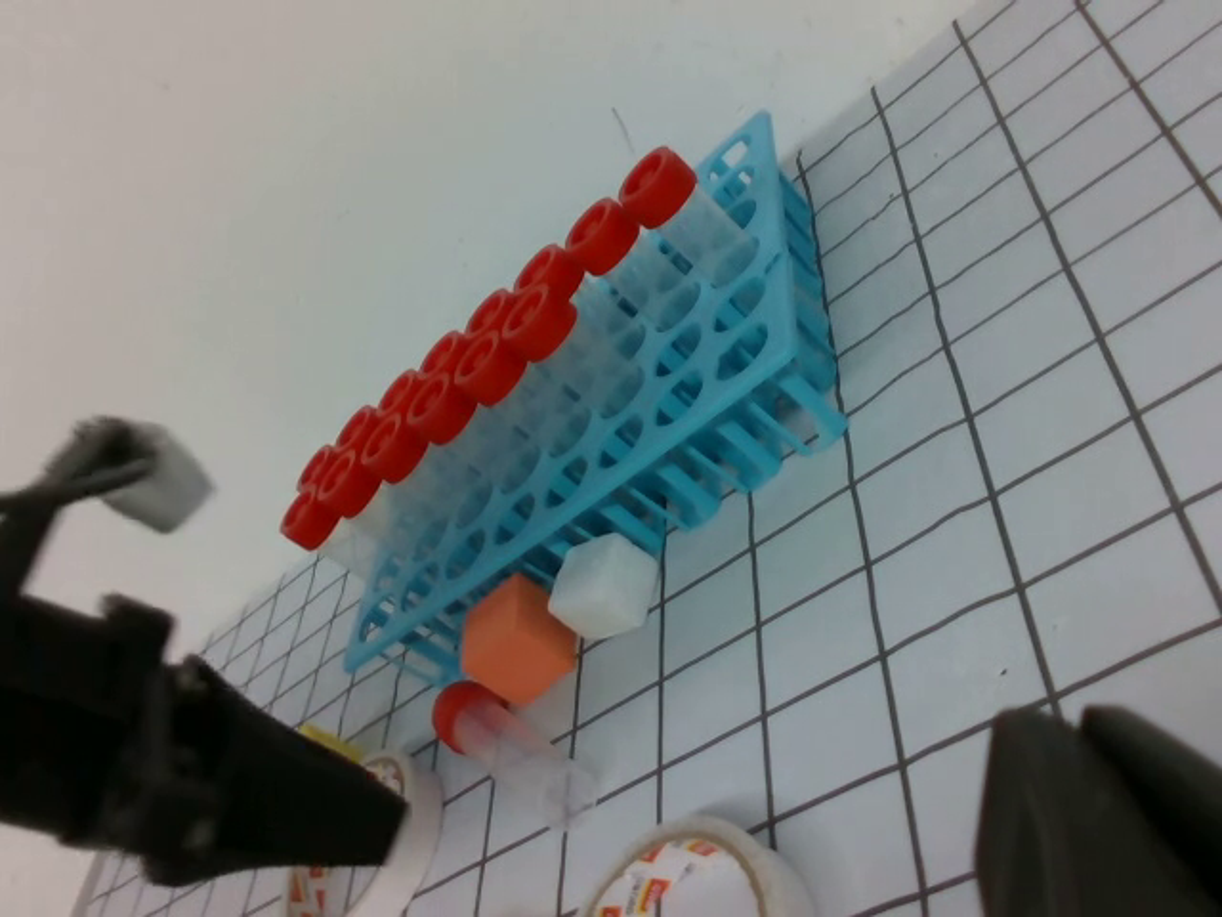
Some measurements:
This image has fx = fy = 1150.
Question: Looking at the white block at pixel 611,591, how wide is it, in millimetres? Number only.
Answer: 38

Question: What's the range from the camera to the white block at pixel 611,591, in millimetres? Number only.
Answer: 428

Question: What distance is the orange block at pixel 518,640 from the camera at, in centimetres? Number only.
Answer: 44.1

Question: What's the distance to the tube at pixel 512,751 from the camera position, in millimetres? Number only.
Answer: 419

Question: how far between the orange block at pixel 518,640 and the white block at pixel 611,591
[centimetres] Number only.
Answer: 4.3

